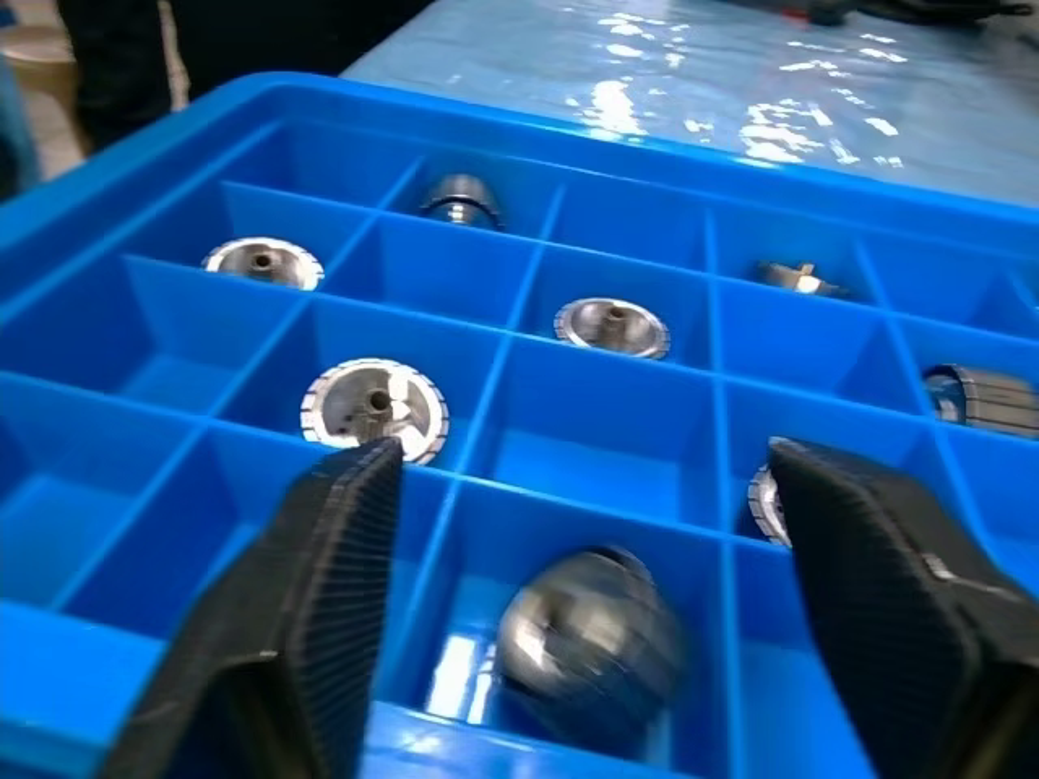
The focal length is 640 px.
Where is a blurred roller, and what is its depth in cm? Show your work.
Position in the image: (588, 649)
Opposite edges: (546, 730), (640, 563)
Size in pixels = √((640 - 546)² + (730 - 563)²) = 192 px
True size ≈ 3.6 cm
Distance from the camera = focal length × true size / size in pixels = 640 × 3.6 / 192 = 12.0 cm
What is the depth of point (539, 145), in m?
0.228
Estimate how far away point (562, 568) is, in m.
0.127
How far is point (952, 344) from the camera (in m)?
0.186
